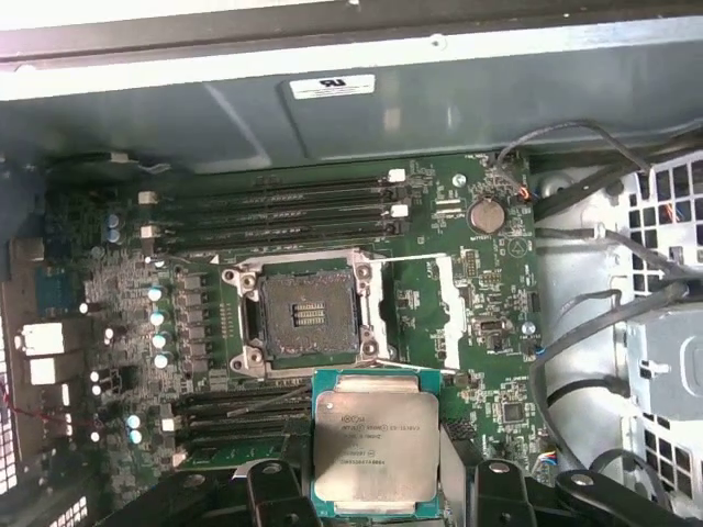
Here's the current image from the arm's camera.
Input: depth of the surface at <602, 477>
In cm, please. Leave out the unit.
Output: 10.2
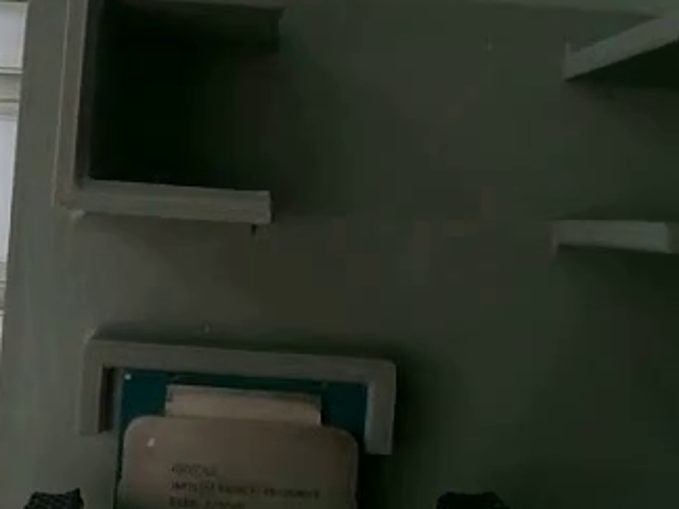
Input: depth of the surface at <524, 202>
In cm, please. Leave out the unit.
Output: 17.2
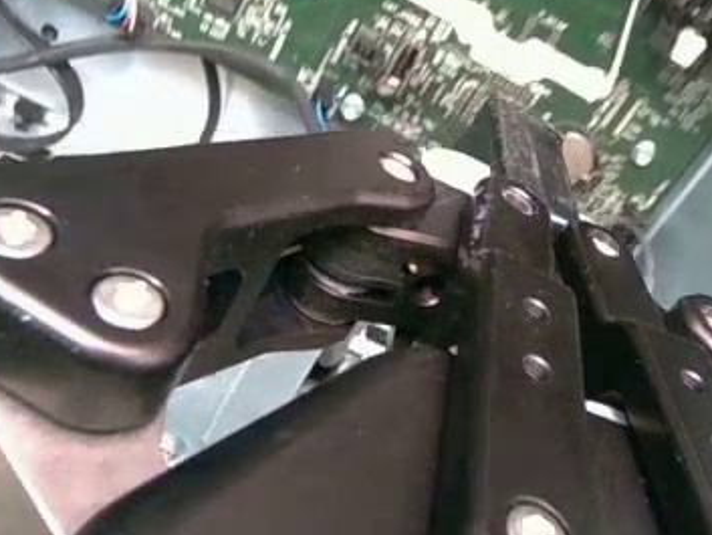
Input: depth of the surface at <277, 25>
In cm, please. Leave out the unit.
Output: 25.6
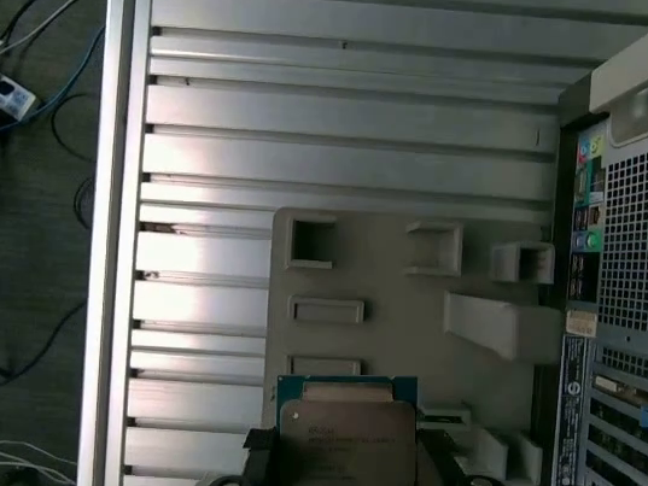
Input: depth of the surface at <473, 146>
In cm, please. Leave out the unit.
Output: 39.4
